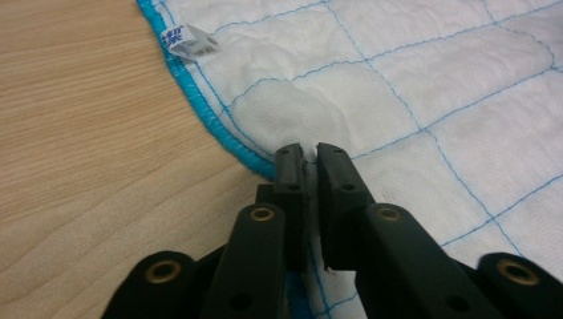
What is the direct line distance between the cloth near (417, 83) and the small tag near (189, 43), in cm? 11.4 centimetres
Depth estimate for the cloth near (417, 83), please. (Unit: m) 0.144 metres
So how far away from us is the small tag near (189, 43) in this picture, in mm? 136 millimetres
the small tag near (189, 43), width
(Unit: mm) 16 millimetres
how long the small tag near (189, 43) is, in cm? 2.8 centimetres
